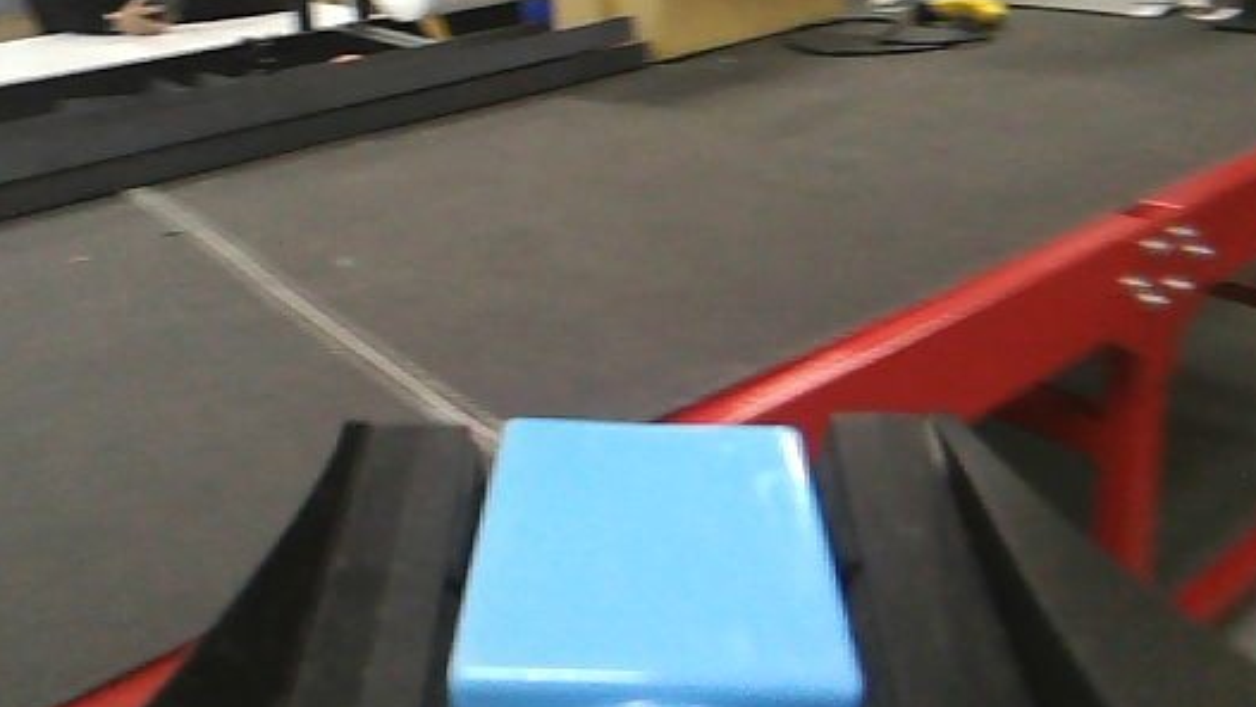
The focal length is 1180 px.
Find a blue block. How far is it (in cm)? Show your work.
Position in the image: (648, 567)
Edges: (462, 607), (846, 607)
Size in pixels = 846 − 462 = 384 px
Physical size ≈ 2.9 cm
Depth = focal length × physical size ÷ size in pixels = 1180 × 2.9 ÷ 384 = 8.9 cm
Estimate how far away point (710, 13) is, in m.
1.814
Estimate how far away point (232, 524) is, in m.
0.699
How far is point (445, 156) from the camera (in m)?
1.378
